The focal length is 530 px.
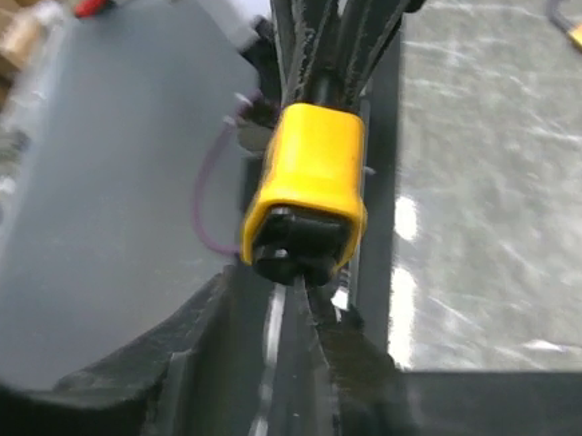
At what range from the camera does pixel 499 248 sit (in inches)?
17.32

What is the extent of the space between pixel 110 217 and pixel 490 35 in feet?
1.534

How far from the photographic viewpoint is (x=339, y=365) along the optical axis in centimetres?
8.2

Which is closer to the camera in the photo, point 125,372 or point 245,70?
point 125,372

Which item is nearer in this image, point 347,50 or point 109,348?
point 347,50

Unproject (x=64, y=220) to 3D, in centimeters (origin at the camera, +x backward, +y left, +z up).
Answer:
(-65.5, 28.5, -0.2)

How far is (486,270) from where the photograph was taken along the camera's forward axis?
43.6cm

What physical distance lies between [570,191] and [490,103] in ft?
0.387

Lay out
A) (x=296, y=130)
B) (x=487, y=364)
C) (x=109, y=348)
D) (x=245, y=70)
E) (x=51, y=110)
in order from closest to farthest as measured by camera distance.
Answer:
(x=296, y=130)
(x=487, y=364)
(x=109, y=348)
(x=245, y=70)
(x=51, y=110)

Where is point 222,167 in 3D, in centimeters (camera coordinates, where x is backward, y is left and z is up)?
(-59.3, 7.7, 5.7)

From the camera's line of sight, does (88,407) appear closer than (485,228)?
Yes

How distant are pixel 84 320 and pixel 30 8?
212.0 cm

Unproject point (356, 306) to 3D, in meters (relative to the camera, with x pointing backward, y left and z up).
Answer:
(-0.467, -0.058, -0.079)

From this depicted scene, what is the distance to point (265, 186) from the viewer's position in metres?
0.134

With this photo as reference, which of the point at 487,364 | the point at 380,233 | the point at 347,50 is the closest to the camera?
the point at 347,50

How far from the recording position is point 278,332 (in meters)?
0.476

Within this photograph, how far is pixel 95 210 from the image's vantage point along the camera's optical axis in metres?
0.642

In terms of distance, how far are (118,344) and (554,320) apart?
1.329 ft

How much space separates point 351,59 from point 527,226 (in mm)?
333

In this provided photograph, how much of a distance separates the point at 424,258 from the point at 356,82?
0.320 metres

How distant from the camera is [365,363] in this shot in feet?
0.274

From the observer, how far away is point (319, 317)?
4.18 inches

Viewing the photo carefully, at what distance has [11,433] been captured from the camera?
3.5cm
